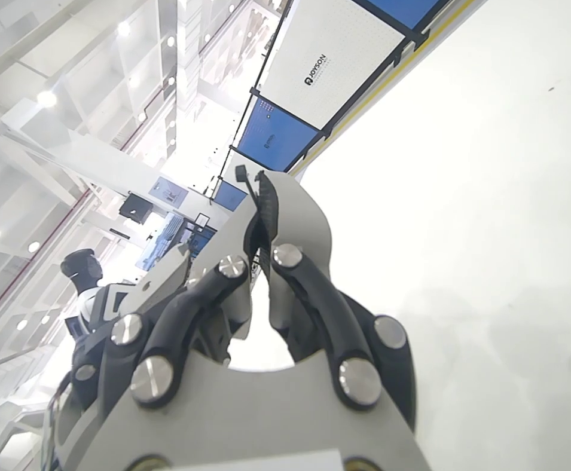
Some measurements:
Query: From this vantage point, how far off is the spot at (x=342, y=73)? Report lengths in m. Answer in a sentence.
Result: Looking through the camera, the spot at (x=342, y=73) is about 2.33 m away.
Query: From this vantage point, how far off is the spot at (x=409, y=63)? Report lengths in m. Answer in a sentence.
Result: Looking through the camera, the spot at (x=409, y=63) is about 1.91 m away.
Query: From this vantage point, how far off is the spot at (x=401, y=12)? Report lengths in m. Answer in a sentence.
Result: Looking through the camera, the spot at (x=401, y=12) is about 1.78 m away.
Query: From this vantage point, how far off is the spot at (x=375, y=226)? Report lengths in m. Answer in a sentence.
Result: Looking through the camera, the spot at (x=375, y=226) is about 0.32 m away.
Query: From this vantage point, how far off is the spot at (x=253, y=110)? Report lengths in m. Answer in a sentence.
Result: Looking through the camera, the spot at (x=253, y=110) is about 3.08 m away.
Query: From this vantage point, how far off is the spot at (x=104, y=44)? Report lengths in m. Answer in a sentence.
Result: Looking through the camera, the spot at (x=104, y=44) is about 4.79 m away.
Query: In the actual world, the spot at (x=253, y=110) is how far from the spot at (x=104, y=44)? Report lengths in m. Answer in a sentence.
Result: The distance separating the spot at (x=253, y=110) and the spot at (x=104, y=44) is roughly 4.56 m.
Query: From where this photo was taken, how far away is the spot at (x=79, y=104)? Report lengths in m. Answer in a sentence.
Result: The spot at (x=79, y=104) is at a depth of 5.07 m.
